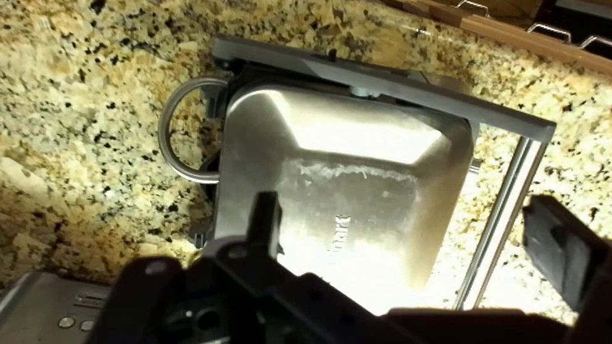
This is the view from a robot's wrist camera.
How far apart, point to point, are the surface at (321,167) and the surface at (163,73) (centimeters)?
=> 23.0
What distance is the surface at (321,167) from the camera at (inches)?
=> 15.0
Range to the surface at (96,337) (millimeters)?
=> 87
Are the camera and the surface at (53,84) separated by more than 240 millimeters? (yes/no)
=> yes
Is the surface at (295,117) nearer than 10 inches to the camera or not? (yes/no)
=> no
